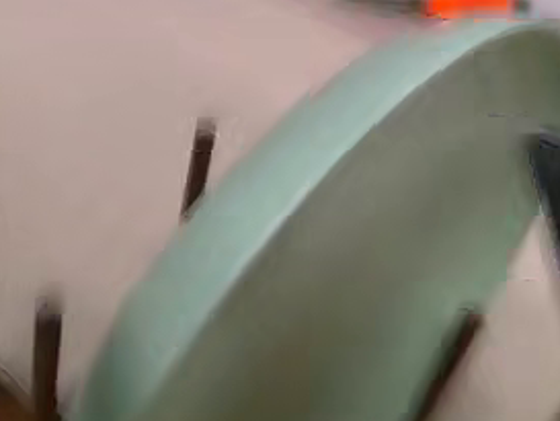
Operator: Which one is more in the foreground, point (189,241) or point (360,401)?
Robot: It looks like point (189,241) is nearer.
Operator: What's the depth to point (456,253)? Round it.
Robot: About 10 inches.
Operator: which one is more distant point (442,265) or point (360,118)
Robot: point (442,265)
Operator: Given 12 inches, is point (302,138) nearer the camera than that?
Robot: yes
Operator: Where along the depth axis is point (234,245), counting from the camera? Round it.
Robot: That's 5 inches.
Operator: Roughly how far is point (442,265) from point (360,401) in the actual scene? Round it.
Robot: About 2 inches.
